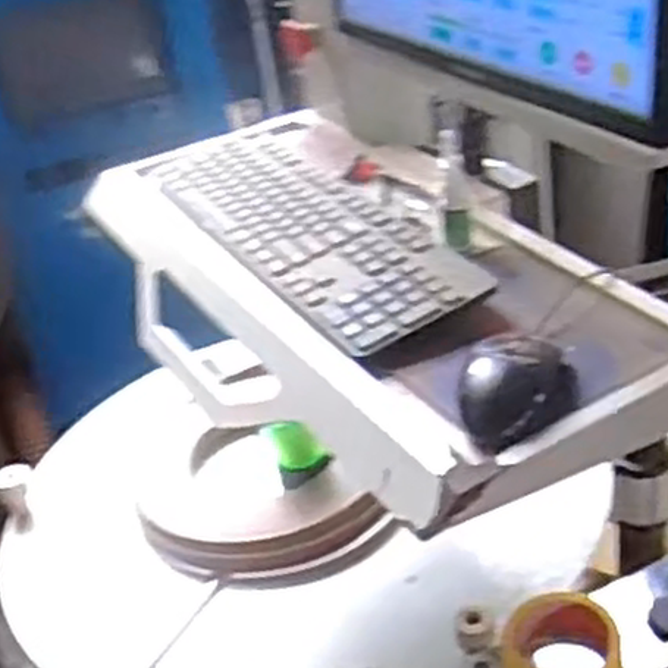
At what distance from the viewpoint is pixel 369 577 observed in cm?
107.0

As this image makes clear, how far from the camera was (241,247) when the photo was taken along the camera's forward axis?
0.910 m

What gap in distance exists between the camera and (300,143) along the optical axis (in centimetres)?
108.7

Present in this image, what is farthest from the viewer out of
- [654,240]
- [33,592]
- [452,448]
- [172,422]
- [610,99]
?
[654,240]

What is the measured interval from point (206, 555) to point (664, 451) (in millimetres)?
509

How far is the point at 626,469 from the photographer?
1.152 meters

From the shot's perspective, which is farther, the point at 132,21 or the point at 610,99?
the point at 132,21

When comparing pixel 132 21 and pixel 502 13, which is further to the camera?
pixel 132 21

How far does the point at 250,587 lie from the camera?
1.089 m

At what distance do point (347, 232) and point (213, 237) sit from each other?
124 mm

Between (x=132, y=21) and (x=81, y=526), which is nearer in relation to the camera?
(x=81, y=526)

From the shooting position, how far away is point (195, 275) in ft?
3.050

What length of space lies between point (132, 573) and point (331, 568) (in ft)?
0.682

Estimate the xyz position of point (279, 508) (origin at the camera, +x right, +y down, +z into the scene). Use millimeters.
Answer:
(-57, 186, 1161)

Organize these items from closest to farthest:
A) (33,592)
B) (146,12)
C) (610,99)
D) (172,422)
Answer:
(610,99), (33,592), (172,422), (146,12)

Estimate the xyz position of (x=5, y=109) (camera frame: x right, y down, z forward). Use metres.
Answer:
(-0.517, -0.355, 1.701)

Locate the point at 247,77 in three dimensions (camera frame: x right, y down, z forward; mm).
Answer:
(-156, -463, 1917)

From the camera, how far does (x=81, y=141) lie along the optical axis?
1745mm

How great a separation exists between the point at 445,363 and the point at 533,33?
0.265 meters

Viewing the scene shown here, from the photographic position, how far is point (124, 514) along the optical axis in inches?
46.97

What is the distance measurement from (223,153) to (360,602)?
46.0 centimetres

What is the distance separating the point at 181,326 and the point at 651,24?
1.588 feet

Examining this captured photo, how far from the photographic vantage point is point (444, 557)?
3.496ft
